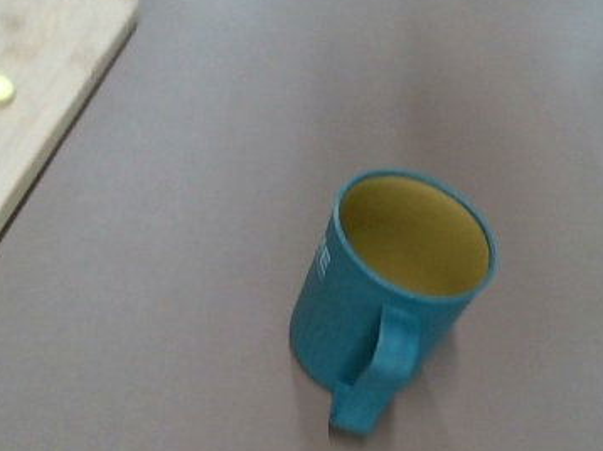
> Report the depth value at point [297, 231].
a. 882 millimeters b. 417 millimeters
b
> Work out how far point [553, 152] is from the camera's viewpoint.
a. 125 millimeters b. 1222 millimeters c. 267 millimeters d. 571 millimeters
d
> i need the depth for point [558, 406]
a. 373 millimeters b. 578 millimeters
a
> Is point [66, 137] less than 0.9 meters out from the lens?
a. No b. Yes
b
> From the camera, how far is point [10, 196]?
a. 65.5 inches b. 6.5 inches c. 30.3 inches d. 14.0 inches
d
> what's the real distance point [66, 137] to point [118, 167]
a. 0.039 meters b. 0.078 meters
a
